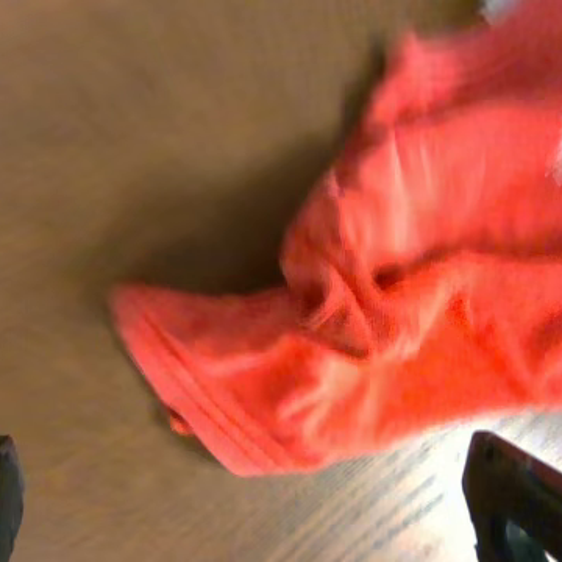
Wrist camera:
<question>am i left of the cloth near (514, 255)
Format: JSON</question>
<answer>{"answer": true}</answer>
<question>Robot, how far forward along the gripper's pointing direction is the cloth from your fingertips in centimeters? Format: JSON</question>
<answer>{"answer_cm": 16.0}</answer>
